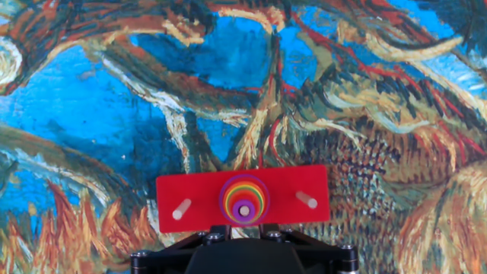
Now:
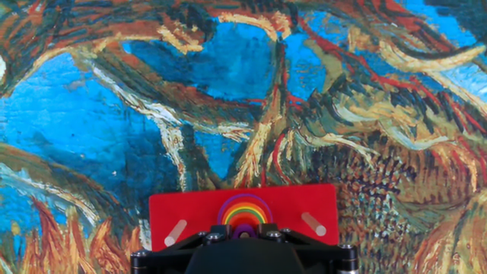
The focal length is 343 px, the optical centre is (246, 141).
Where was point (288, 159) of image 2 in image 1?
[283, 143]
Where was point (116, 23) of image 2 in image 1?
[123, 17]
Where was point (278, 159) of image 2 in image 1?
[274, 143]
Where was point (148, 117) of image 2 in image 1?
[154, 105]
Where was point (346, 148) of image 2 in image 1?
[336, 132]
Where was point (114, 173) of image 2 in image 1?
[123, 157]
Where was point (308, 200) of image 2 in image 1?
[302, 179]
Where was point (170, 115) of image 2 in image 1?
[174, 103]
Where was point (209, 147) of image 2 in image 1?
[211, 132]
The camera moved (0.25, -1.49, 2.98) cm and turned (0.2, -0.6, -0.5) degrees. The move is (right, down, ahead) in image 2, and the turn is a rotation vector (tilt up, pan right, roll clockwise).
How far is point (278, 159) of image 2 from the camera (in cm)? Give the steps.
Same point in image 1: (274, 143)
Lens distortion: small
With the camera's turn undone = (274, 143) rotated by (-0.2, 0.6, 0.5) degrees = (278, 144)
Shift in y = 144 − 159 = -15 px
Pixels from centre = 144 − 141 = 3 px
Depth = (focal length × move down − pixels from centre × move ahead) ÷ shift = (343 × (-1.49) − 3 × 2.98) ÷ (-15) = (-511.07 − 8.94) ÷ (-15) = -520.01 ÷ (-15) = 34.7 cm
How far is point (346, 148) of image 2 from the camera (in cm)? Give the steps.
Same point in image 1: (336, 132)
Lens distortion: small
With the camera's turn undone = (336, 132) rotated by (-0.2, 0.6, 0.5) degrees = (340, 134)
Shift in y = 134 − 148 = -14 px
Pixels from centre = 134 − 141 = -7 px
Depth = (focal length × move down − pixels from centre × move ahead) ÷ shift = (343 × (-1.49) − (-7) × 2.98) ÷ (-14) = (-511.07 − (-20.86)) ÷ (-14) = -490.21 ÷ (-14) = 35.0 cm
